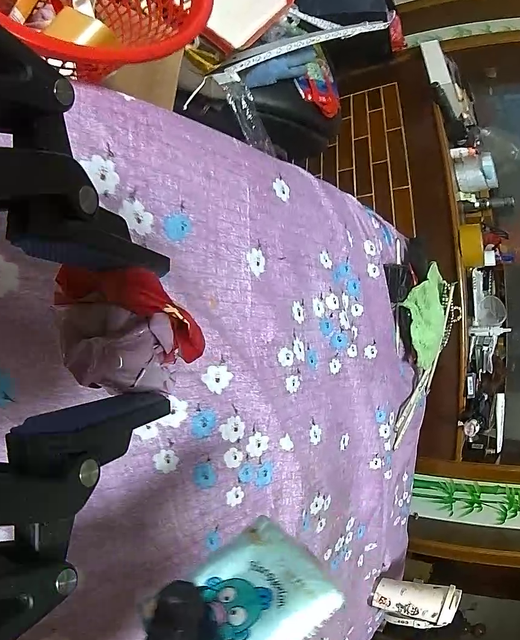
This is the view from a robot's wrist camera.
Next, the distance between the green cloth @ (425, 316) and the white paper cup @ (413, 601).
55.2 centimeters.
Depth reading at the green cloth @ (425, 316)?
56.6 centimeters.
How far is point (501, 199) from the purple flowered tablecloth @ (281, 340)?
88.0 centimeters.
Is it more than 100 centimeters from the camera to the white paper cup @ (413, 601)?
No.
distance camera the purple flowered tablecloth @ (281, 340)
32.6 centimeters.
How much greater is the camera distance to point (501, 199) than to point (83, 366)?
71.0 centimeters.
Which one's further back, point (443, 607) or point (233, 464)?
Point (443, 607).
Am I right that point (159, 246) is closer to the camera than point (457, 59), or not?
Yes.
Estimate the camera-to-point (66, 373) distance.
17.9 centimeters.
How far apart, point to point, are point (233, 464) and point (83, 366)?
20.2 centimeters.
